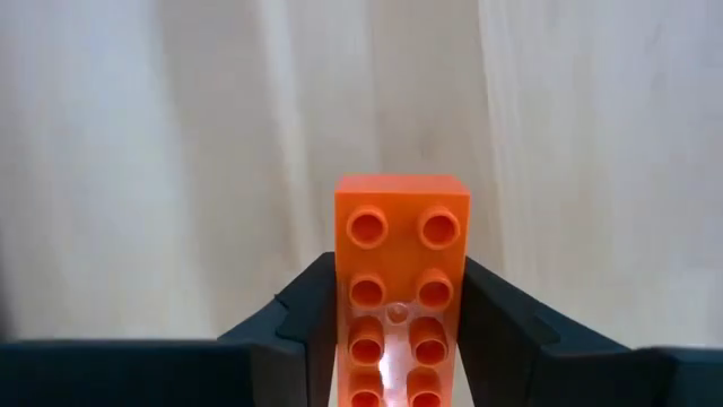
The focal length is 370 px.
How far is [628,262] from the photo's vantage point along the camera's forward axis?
168 mm

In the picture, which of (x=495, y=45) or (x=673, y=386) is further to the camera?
(x=495, y=45)

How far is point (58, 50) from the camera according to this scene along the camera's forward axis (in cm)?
16.3

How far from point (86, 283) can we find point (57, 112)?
0.080 metres

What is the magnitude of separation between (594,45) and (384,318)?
0.501 ft

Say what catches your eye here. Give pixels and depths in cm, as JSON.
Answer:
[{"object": "orange-red studded bar block", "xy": [401, 231], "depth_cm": 8.3}]

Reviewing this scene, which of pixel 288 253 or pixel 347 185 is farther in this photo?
pixel 288 253

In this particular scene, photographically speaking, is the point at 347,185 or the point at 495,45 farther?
the point at 495,45

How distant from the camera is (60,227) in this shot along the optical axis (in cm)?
17.0

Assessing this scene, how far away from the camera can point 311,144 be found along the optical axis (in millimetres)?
165

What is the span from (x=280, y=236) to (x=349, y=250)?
9.2 centimetres

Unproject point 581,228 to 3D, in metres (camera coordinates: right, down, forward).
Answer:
(0.099, 0.010, 0.167)

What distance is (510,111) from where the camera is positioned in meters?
0.162

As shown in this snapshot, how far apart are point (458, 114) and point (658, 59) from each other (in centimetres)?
9.0

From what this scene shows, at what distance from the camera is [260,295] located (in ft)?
0.565

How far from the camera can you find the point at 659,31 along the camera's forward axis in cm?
15.6

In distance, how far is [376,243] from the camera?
81 mm

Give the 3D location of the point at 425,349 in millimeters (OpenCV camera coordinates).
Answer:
(15, 35, 90)
